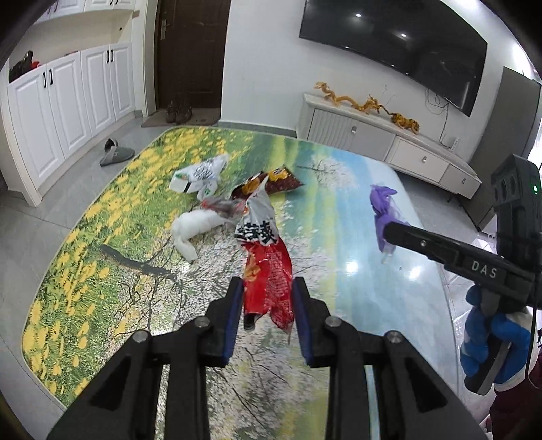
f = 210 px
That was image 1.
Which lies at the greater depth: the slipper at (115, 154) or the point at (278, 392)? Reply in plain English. I'd go with the slipper at (115, 154).
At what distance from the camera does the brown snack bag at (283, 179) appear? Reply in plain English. It's 297 millimetres away.
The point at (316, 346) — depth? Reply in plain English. It's roughly 68 millimetres from the lens.
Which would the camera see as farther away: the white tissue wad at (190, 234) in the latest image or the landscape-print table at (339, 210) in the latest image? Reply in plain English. The landscape-print table sits farther back.
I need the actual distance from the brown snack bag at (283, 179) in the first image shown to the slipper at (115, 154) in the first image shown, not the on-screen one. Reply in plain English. It comes to 1410 millimetres.
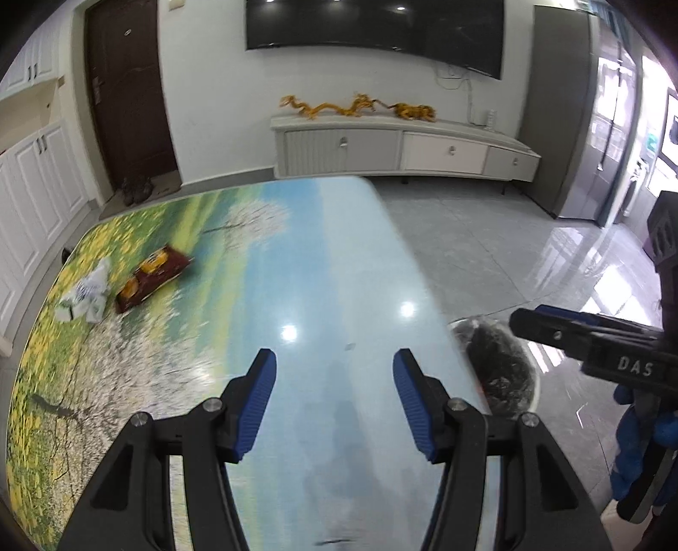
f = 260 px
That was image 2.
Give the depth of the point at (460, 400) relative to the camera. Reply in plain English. It's 74 millimetres away.
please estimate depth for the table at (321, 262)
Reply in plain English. 283 millimetres.
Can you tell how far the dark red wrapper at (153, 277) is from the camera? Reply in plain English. 232 millimetres from the camera.
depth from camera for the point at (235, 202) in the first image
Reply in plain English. Close to 259 millimetres.
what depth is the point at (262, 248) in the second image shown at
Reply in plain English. I'd say 298 millimetres.
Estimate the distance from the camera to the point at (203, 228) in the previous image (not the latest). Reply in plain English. Somewhere near 228 millimetres.
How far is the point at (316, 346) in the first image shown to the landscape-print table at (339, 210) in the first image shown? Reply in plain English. Best guess: 269 millimetres.
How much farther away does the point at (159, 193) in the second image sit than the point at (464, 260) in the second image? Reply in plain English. I'd say 467 millimetres.
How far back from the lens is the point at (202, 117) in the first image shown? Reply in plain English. It's 1718 millimetres away.
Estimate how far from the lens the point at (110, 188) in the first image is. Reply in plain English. 284 millimetres, roughly.
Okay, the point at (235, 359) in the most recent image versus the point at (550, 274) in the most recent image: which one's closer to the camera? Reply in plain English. Pretty sure it's the point at (235, 359) in the most recent image.
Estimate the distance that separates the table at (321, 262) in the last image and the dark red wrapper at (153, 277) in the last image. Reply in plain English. Somewhere around 188 millimetres.
